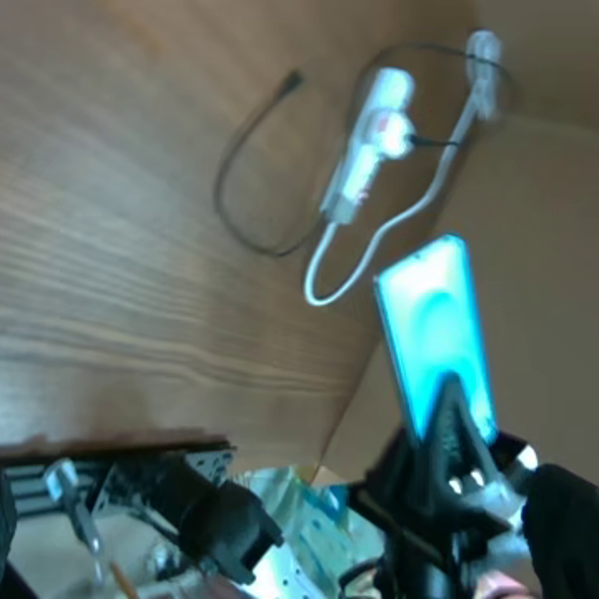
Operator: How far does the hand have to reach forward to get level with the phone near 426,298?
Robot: About 20 cm, forward only.
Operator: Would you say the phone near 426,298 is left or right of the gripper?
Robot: Right, that's it.
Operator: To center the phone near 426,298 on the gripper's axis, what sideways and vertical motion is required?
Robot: Shift 9 cm right and 6 cm down.
